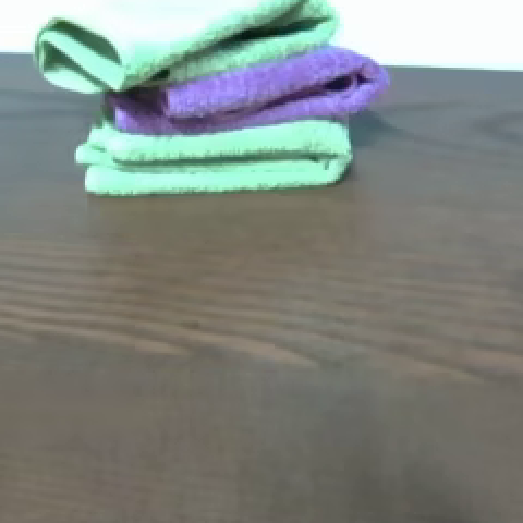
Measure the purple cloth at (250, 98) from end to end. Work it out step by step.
Actual size ≈ 16.2 cm
Edges: (117, 125), (384, 71)
Size in the image = √((384 - 117)² + (125 - 71)²) = 272 px
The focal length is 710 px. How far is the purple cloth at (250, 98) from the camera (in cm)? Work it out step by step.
Depth = focal length · actual size / size in the image = 710 · 16.2 / 272 = 42.3 cm
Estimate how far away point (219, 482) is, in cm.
27.6
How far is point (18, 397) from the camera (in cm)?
31.2
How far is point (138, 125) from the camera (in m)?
0.407
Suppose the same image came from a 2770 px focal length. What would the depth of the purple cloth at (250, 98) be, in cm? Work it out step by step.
Depth = focal length · actual size / size in the image = 2770 · 16.2 / 272 = 165.0 cm
